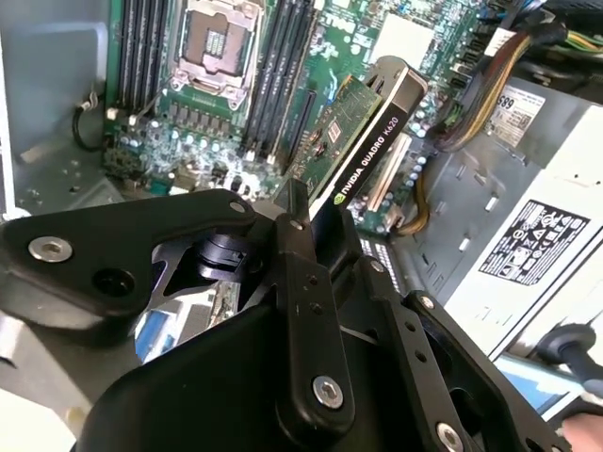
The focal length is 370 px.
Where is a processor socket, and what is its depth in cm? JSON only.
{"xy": [219, 49], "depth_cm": 33.2}
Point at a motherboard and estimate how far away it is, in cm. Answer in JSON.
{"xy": [220, 89], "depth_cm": 34.9}
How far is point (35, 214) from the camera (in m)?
0.265
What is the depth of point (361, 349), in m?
0.086
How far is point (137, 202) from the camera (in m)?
0.089
